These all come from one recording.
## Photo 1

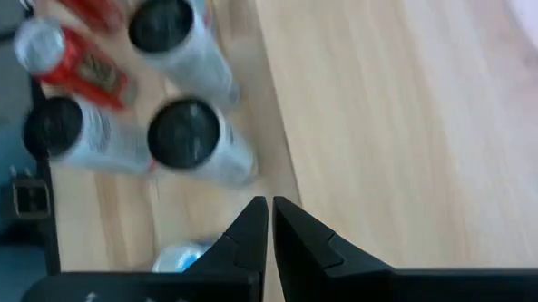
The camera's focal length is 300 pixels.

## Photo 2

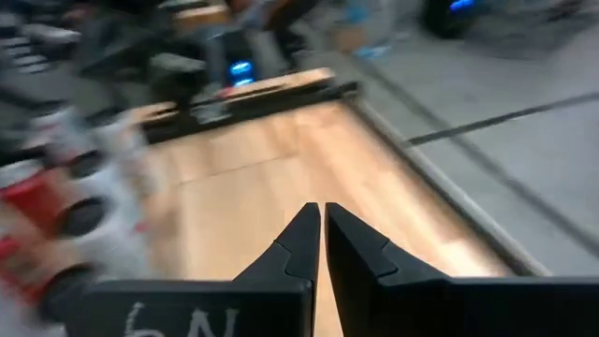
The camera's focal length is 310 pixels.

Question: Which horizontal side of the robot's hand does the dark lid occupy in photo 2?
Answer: left

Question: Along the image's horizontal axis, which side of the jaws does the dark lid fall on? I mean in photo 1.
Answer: left

